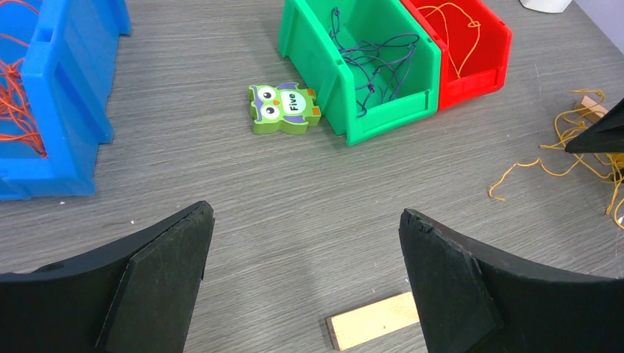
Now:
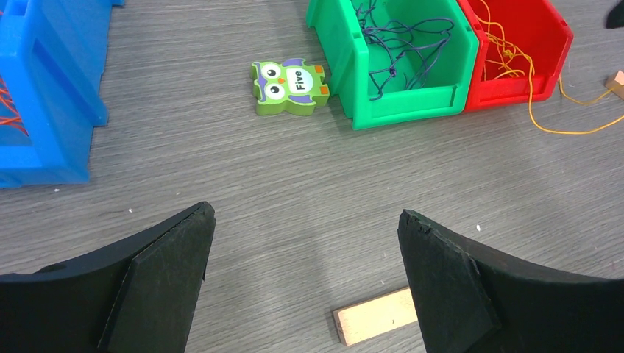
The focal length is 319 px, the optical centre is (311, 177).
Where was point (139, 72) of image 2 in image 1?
[143, 94]
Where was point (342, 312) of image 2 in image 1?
[335, 319]
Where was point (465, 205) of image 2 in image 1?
[450, 217]
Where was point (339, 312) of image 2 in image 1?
[332, 319]
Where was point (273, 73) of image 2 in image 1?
[268, 96]
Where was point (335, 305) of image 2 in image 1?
[329, 312]
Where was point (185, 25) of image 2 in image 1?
[187, 52]
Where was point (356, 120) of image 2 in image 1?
[350, 135]
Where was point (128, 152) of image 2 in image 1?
[131, 168]
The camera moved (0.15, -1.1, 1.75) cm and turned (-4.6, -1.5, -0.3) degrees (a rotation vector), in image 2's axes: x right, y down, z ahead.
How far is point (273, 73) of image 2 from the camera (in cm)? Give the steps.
In image 1: (268, 96)
Lens distortion: small
Corrected for the turn = (268, 96) rotated by (4.6, 1.5, 0.3) degrees = (276, 68)
Parallax in y = 68 − 73 = -5 px, too small to triangulate
Estimated depth ≈ 29.6 cm
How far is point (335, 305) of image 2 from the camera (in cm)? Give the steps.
In image 1: (329, 312)
Lens distortion: small
Corrected for the turn = (329, 312) rotated by (4.6, 1.5, 0.3) degrees = (336, 283)
Parallax in y = 283 − 305 = -22 px
Pixels from centre = 283 − 177 = 106 px
Depth = (focal length × move down − pixels from centre × move ahead) / parallax = (319 × (-1.1) − 106 × 1.75) / (-22) = (-350.9 − 185.5) / (-22) = -536.4 / (-22) = 24.4 cm
